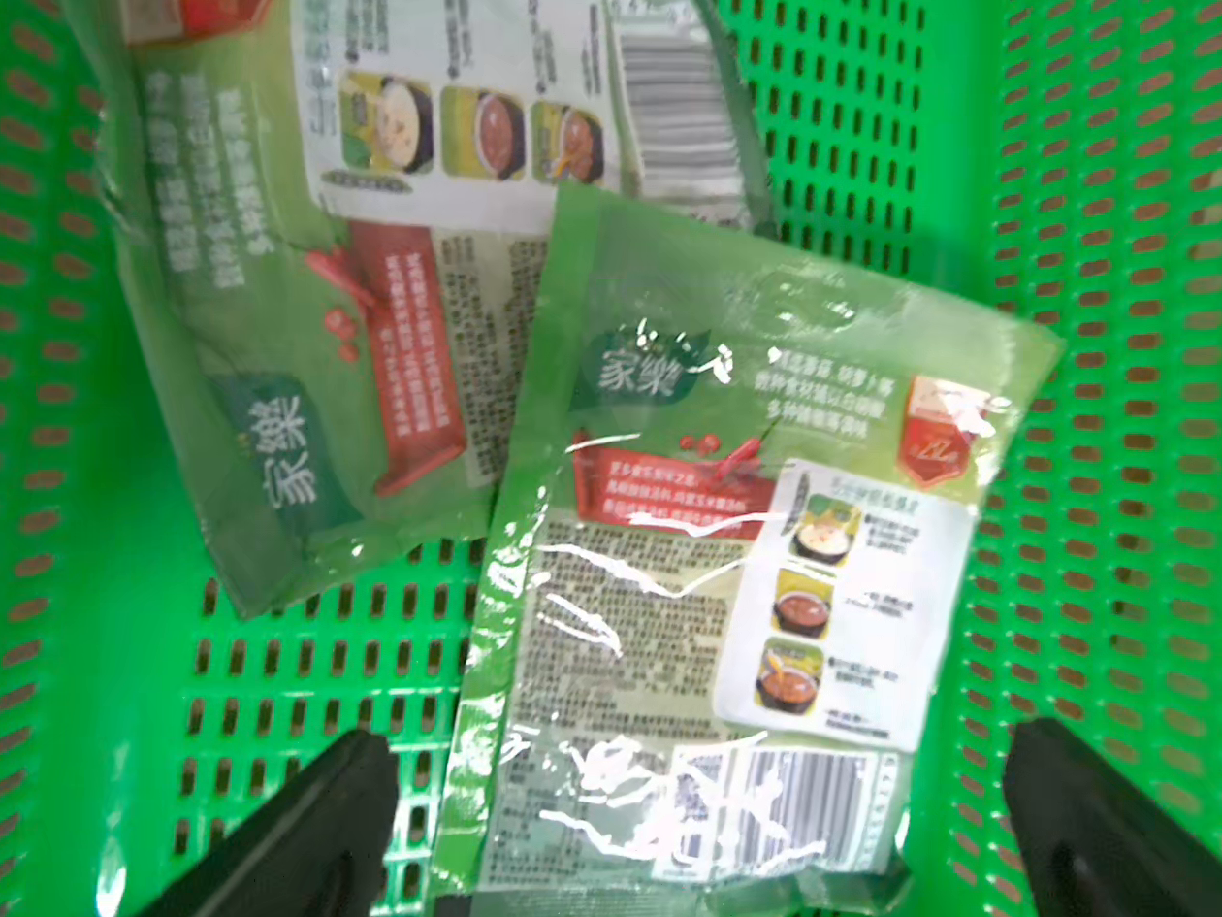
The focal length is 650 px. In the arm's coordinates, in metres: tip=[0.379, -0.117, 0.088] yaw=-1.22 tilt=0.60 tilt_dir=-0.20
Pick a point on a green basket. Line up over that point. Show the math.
Green basket: pixel (1085, 3)
Spot straight below the gripper: (620, 610)
Gap right in the picture ≈ 0.128 m
Gap up in the picture ≈ 0.148 m
Picture right, in the arm's axes = (cos(yaw), sin(yaw)) = (cos(-1.22), sin(-1.22)) = (0.344, -0.939)
Picture up, in the arm's axes = (-sin(yaw), cos(yaw)) = (0.939, 0.344)
Move = gap right × picture right + gap up × picture up = 0.128 × (0.344, -0.939) + 0.148 × (0.939, 0.344) = (0.183, -0.069) m
New position = tip + move = (0.379, -0.117) + (0.183, -0.069) = (0.562, -0.186) m
Length of the move = √(0.183² + (-0.069)²) = 0.196 m
Lined up to begin with (within 0.02 m)? 0.196 ≥ 0.02, so no
